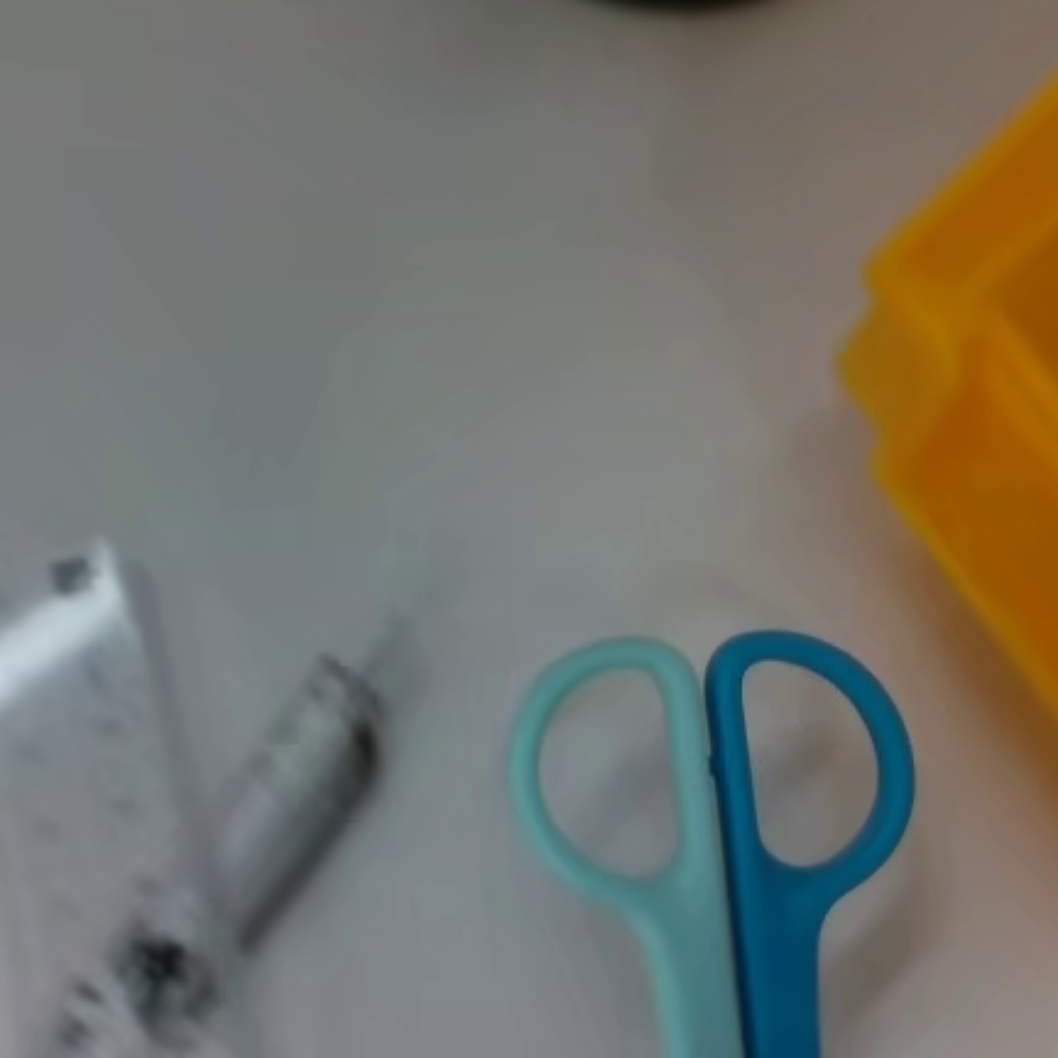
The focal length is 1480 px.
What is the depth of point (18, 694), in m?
0.218
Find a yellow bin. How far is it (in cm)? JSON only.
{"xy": [1000, 366], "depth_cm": 18.4}
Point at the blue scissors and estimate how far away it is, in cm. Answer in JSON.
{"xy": [728, 922], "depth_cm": 18.6}
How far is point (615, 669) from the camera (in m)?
0.221
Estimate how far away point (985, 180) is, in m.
0.181
